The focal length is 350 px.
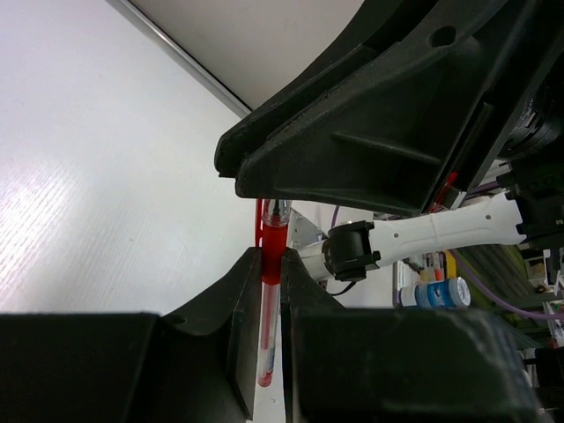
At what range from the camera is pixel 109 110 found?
462mm

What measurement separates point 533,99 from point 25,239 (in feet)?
1.43

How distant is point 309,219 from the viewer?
0.70m

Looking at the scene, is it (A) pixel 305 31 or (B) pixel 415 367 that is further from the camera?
(A) pixel 305 31

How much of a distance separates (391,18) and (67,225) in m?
0.39

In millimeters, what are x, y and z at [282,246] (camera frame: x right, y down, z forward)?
(-1, 14, 138)

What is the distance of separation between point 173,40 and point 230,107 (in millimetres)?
155

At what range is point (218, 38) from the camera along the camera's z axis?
2.105ft

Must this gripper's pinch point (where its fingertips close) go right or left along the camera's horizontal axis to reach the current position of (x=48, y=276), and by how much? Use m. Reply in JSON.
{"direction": "left", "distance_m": 0.239}

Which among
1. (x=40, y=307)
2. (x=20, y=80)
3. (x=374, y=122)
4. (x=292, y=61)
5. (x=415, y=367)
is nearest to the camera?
(x=415, y=367)

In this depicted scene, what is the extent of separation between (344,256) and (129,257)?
0.956ft

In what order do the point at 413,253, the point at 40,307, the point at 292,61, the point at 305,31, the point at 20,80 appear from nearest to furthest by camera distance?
the point at 40,307, the point at 20,80, the point at 413,253, the point at 305,31, the point at 292,61

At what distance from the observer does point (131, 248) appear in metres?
0.43

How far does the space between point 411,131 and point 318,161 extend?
44mm

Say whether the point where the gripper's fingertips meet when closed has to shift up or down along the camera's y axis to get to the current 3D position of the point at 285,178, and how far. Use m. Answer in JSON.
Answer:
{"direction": "up", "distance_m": 0.029}

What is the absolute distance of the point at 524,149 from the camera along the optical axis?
0.19 metres

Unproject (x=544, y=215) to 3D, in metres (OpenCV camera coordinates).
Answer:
(0.315, 0.005, 0.416)

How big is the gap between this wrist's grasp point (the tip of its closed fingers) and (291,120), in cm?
5.9

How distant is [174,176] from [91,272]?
0.18m

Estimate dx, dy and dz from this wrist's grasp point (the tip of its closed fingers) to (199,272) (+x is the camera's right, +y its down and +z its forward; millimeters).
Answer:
(-114, 67, 335)

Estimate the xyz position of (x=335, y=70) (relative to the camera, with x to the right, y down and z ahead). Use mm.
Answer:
(18, -51, 125)

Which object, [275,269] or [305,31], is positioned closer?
[275,269]

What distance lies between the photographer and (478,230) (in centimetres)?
45.3

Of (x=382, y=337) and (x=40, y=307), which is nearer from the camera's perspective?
(x=382, y=337)

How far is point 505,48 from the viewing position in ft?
0.38

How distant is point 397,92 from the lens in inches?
4.72

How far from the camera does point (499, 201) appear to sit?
44.7 centimetres
